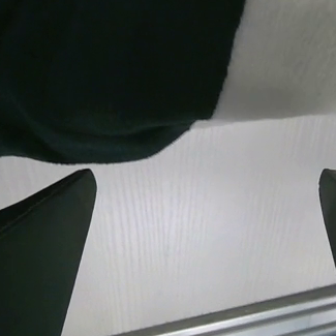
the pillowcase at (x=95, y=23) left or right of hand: left
